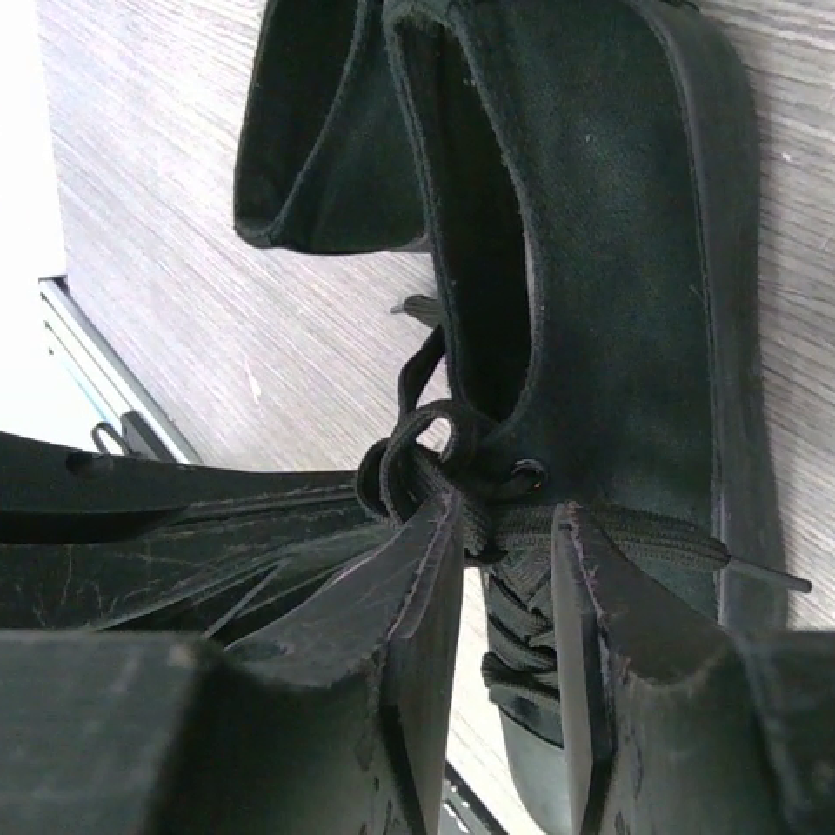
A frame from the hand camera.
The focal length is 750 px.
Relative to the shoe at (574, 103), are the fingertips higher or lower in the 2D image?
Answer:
Lower
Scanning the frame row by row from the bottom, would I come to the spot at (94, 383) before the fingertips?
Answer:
No
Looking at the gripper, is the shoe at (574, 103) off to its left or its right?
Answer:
Right
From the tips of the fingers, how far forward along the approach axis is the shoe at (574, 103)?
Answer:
6 centimeters
